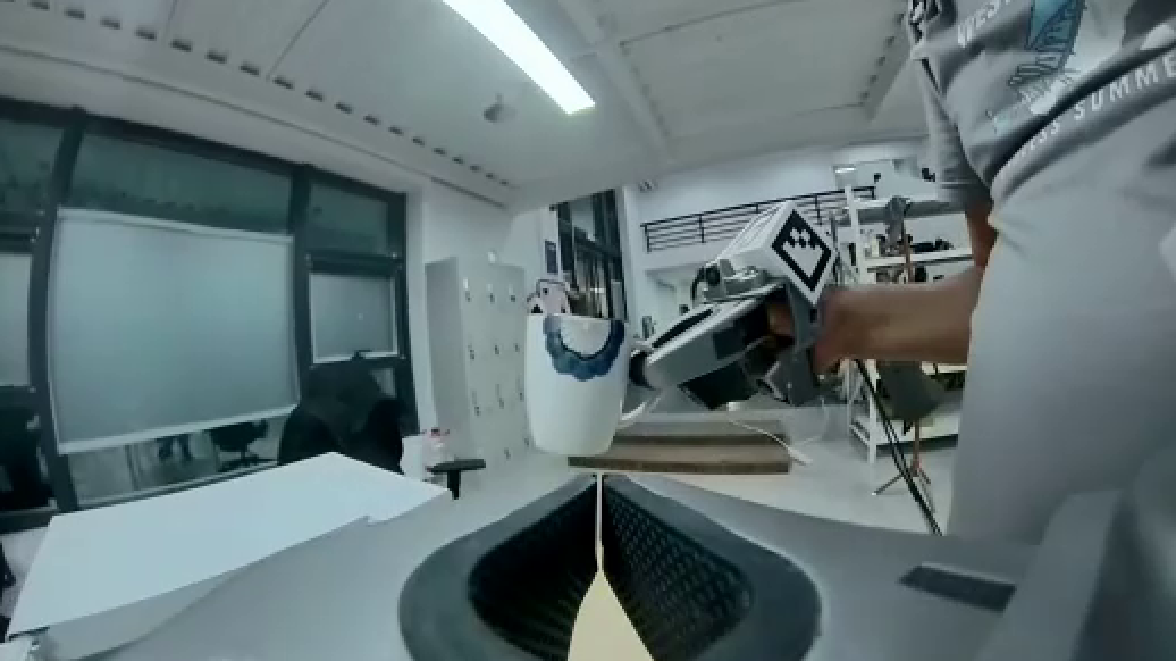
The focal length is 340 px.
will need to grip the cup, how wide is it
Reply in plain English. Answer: Just about 6.6 cm.
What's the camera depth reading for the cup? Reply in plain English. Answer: Approximately 21.3 cm.
